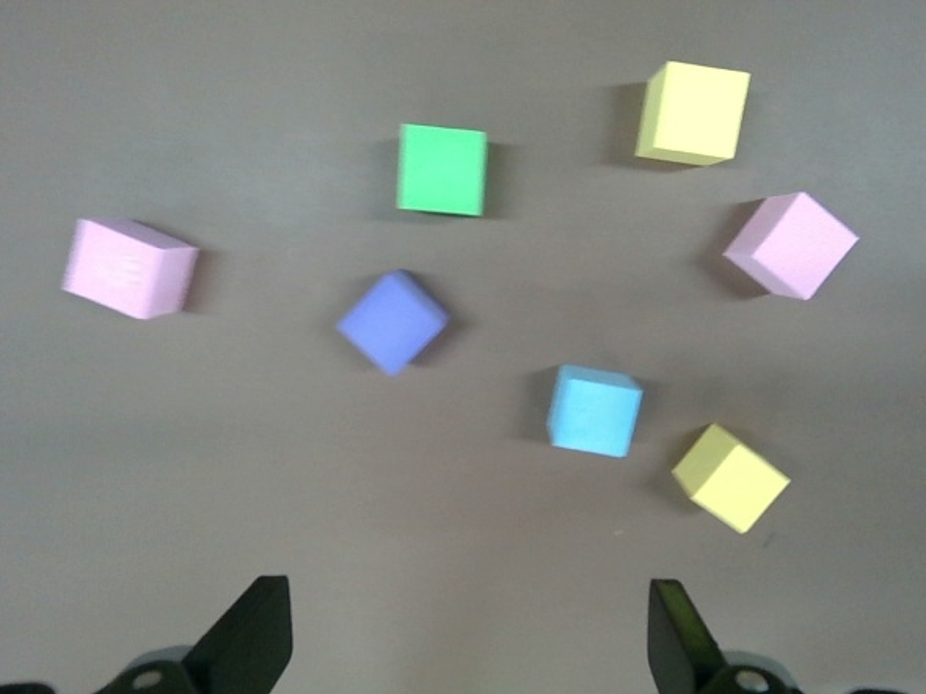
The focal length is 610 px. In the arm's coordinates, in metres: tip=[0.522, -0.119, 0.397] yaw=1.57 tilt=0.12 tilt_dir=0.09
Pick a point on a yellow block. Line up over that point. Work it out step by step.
Yellow block: at (692, 113)
Spot straight below the gripper: (490, 361)
Offset right in the picture ≈ 0.157 m
Offset up in the picture ≈ 0.195 m
Picture right, in the arm's axes = (cos(yaw), sin(yaw)) = (cos(1.57), sin(1.57)) = (0.001, 1.000)
Picture up, in the arm's axes = (-sin(yaw), cos(yaw)) = (-1.000, 0.001)
Move = offset right × picture right + offset up × picture up = 0.157 × (0.001, 1.000) + 0.195 × (-1.000, 0.001) = (-0.195, 0.157) m
Goal = tip + move = (0.522, -0.119) + (-0.195, 0.157) = (0.327, 0.038) m
Length of the move = √((-0.195)² + 0.157²) = 0.250 m
Lined up to begin with (within 0.02 m)? 0.250 ≥ 0.02, so no
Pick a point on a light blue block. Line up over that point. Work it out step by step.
Light blue block: at (594, 404)
Spot straight below the gripper: (490, 361)
Offset right in the picture ≈ 0.086 m
Offset up in the picture ≈ -0.028 m
Picture right, in the arm's axes = (cos(yaw), sin(yaw)) = (cos(1.57), sin(1.57)) = (0.001, 1.000)
Picture up, in the arm's axes = (-sin(yaw), cos(yaw)) = (-1.000, 0.001)
Move = offset right × picture right + offset up × picture up = 0.086 × (0.001, 1.000) + (-0.028) × (-1.000, 0.001) = (0.028, 0.086) m
Goal = tip + move = (0.522, -0.119) + (0.028, 0.086) = (0.550, -0.033) m
Length of the move = √(0.028² + 0.086²) = 0.090 m
Lined up to begin with (within 0.02 m)? 0.090 ≥ 0.02, so no
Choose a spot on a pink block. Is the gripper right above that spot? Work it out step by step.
Pink block: at (131, 267)
Spot straight below the gripper: (490, 361)
Offset right in the picture ≈ -0.280 m
Offset up in the picture ≈ 0.094 m
Picture right, in the arm's axes = (cos(yaw), sin(yaw)) = (cos(1.57), sin(1.57)) = (0.001, 1.000)
Picture up, in the arm's axes = (-sin(yaw), cos(yaw)) = (-1.000, 0.001)
Move = offset right × picture right + offset up × picture up = -0.280 × (0.001, 1.000) + 0.094 × (-1.000, 0.001) = (-0.094, -0.280) m
Goal = tip + move = (0.522, -0.119) + (-0.094, -0.280) = (0.428, -0.399) m
Length of the move = √((-0.094)² + (-0.280)²) = 0.295 m
Lined up (within 0.02 m)? 0.295 ≥ 0.02, so no
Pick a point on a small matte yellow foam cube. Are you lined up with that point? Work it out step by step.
Small matte yellow foam cube: at (719, 471)
Spot straight below the gripper: (490, 361)
Offset right in the picture ≈ 0.193 m
Offset up in the picture ≈ -0.090 m
Picture right, in the arm's axes = (cos(yaw), sin(yaw)) = (cos(1.57), sin(1.57)) = (0.001, 1.000)
Picture up, in the arm's axes = (-sin(yaw), cos(yaw)) = (-1.000, 0.001)
Move = offset right × picture right + offset up × picture up = 0.193 × (0.001, 1.000) + (-0.090) × (-1.000, 0.001) = (0.090, 0.193) m
Goal = tip + move = (0.522, -0.119) + (0.090, 0.193) = (0.612, 0.074) m
Length of the move = √(0.090² + 0.193²) = 0.213 m
Lined up (within 0.02 m)? 0.213 ≥ 0.02, so no
